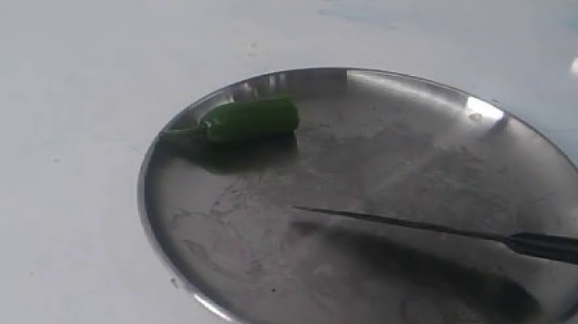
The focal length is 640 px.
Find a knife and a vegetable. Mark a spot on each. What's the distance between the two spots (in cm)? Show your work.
Knife: at (505, 239), depth ≈ 33.9 cm
Vegetable: at (248, 121), depth ≈ 39.9 cm
Gap across the image ≈ 15.5 cm
Depth gap = 39.9 − 33.9 = 6.0 cm
Total distance = √(gap across the image² + depth gap²) = √(15.5² + 6.0²) = 16.6 cm
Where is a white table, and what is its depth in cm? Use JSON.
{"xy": [5, 197], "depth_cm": 35.5}
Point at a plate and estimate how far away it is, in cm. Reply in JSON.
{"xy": [400, 131], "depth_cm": 43.0}
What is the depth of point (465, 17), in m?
0.612
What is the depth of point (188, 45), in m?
0.521
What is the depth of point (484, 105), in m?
0.443
